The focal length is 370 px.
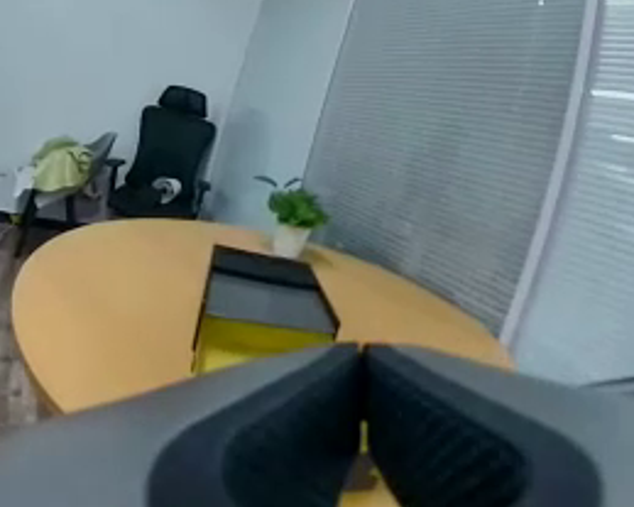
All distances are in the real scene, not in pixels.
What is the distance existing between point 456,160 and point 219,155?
5.943 feet

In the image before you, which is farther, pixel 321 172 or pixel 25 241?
pixel 25 241

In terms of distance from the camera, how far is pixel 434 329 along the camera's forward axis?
0.817 m

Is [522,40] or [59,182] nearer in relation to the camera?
[522,40]

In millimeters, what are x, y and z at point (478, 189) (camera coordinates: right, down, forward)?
(466, -171, 994)

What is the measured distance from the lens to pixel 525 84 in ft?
2.816

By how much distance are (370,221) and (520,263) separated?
0.563 meters

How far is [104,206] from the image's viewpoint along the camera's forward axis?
2367 millimetres

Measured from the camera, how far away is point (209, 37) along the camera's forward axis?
2260 mm

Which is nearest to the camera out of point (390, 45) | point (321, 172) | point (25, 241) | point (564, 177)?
point (564, 177)

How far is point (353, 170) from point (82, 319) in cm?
110.7

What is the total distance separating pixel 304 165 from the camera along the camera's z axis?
164.4 centimetres

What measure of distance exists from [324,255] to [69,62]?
209.1 centimetres

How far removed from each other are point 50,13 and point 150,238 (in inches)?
79.91

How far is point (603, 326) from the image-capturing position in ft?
2.446

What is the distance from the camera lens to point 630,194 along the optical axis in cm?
68.3

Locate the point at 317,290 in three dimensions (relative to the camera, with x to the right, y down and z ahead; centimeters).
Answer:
(0.0, 6.7, 67.9)

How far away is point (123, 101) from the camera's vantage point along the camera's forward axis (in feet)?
7.109

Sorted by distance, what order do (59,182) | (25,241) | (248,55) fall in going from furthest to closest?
1. (248,55)
2. (25,241)
3. (59,182)

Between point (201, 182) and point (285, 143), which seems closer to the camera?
point (285, 143)

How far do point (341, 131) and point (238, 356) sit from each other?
3.794 feet

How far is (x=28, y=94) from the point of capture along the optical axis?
6.028 ft

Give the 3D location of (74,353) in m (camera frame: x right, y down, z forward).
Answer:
(-0.293, 0.133, 0.424)
